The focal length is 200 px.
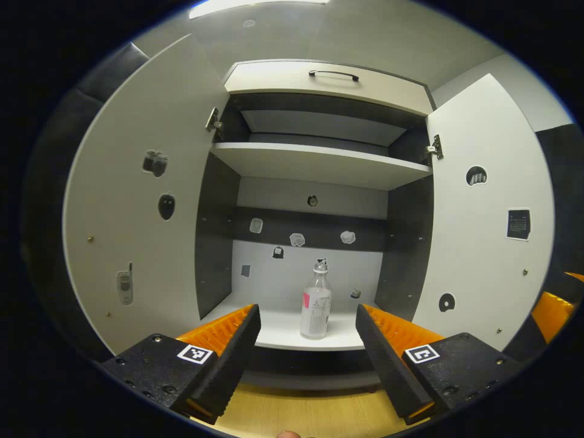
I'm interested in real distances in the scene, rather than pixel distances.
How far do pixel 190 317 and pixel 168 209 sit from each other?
0.23 meters

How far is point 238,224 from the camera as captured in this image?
587 mm

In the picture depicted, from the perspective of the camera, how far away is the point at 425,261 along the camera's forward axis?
12.31 inches

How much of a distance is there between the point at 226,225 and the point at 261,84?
0.42 meters

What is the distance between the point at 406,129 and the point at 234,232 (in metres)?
0.61

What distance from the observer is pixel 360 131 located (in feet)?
1.62

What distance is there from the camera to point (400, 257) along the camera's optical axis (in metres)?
0.43

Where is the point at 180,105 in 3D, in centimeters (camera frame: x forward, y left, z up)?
(20.4, 16.8, 18.8)

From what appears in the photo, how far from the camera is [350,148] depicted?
1.908 feet

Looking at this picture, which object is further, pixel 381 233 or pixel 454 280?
pixel 381 233

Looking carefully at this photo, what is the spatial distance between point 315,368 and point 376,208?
22.35 inches

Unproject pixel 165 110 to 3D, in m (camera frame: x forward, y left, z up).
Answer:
(0.178, 0.172, 0.162)

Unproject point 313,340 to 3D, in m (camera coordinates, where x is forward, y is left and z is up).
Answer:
(0.333, -0.039, -0.291)

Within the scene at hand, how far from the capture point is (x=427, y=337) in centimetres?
7.0

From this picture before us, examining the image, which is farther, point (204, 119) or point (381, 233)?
point (381, 233)

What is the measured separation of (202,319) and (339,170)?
504 mm

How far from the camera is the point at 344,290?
554 mm

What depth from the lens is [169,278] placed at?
0.794 feet

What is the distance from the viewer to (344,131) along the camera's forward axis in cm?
51.8

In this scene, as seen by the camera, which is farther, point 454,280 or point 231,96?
point 231,96

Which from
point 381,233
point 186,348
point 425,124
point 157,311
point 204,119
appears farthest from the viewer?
point 381,233

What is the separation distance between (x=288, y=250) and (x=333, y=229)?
15.2 cm

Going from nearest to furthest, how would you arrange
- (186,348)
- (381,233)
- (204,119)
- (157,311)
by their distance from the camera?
(186,348) < (157,311) < (204,119) < (381,233)
